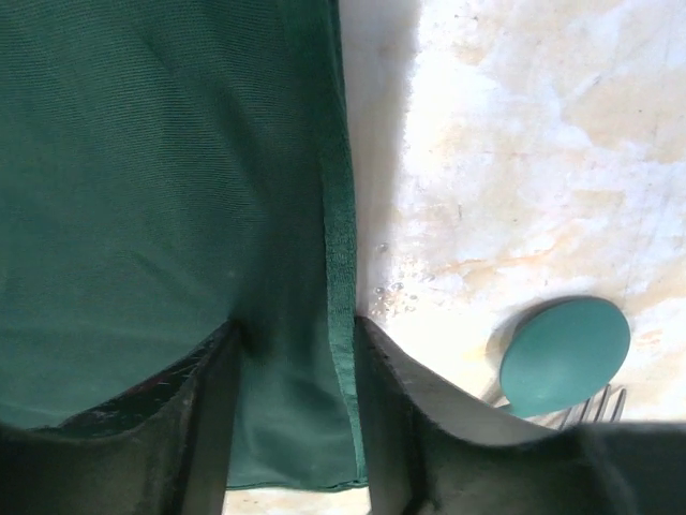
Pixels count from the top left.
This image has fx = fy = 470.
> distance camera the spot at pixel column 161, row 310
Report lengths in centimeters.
approximately 13.4 centimeters
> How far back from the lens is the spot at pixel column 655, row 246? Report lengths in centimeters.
approximately 13.6 centimeters
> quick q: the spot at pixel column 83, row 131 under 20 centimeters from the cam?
yes
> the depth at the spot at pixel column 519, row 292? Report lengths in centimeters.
approximately 14.5 centimeters
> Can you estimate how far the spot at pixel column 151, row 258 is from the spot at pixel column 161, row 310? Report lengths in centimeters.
approximately 2.0 centimeters
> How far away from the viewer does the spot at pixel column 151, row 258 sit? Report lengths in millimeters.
approximately 121 millimeters
